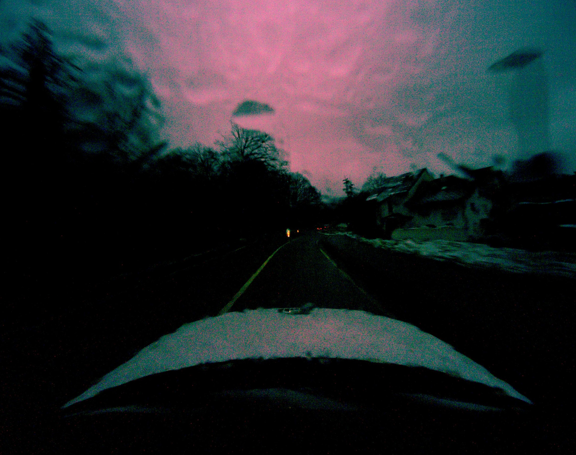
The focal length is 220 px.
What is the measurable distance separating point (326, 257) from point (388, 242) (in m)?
6.78

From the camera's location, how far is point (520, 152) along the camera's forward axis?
183 inches

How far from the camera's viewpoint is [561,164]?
14.4 feet

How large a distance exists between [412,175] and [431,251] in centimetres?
3196

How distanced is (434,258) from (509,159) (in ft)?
14.0

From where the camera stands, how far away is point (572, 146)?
423 cm

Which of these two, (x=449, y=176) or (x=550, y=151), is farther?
(x=449, y=176)

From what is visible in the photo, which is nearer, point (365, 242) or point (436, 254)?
point (436, 254)

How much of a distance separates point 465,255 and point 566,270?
331 cm

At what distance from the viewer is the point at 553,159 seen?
448cm

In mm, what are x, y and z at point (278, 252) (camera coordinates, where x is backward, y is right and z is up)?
(-13958, -436, -1557)

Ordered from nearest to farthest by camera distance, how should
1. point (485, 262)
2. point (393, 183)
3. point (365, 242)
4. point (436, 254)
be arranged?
point (485, 262)
point (436, 254)
point (365, 242)
point (393, 183)

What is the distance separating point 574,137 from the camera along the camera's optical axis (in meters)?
4.18

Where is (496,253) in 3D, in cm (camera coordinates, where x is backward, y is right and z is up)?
(-785, 787, -95)

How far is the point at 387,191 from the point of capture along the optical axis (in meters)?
37.2

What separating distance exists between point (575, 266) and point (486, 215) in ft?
107

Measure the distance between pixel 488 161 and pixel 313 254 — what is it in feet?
26.6

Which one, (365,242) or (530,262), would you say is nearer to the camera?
(530,262)

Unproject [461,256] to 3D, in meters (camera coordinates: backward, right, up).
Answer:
(-8.46, 7.05, -1.15)

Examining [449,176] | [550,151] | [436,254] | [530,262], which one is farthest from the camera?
[449,176]

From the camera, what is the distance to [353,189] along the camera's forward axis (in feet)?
192

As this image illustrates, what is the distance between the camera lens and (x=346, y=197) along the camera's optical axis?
5884 cm

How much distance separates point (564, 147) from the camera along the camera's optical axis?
4362 mm
